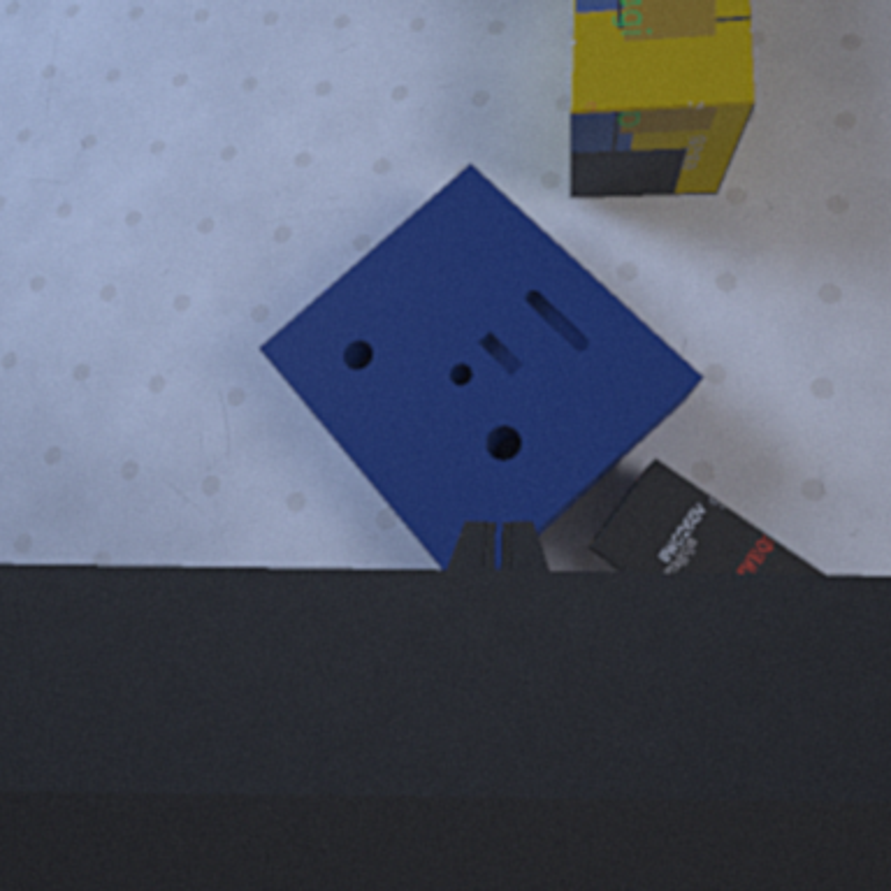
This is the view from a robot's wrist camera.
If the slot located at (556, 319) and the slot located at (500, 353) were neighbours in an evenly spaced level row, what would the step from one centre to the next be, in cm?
About 2.3 centimeters.
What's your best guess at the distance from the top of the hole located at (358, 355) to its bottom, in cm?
About 1.5 centimeters.
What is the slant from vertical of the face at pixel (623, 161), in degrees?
About 0 degrees.
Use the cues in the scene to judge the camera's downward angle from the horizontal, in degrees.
About 73 degrees.
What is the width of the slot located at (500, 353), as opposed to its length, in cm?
About 0.6 centimeters.
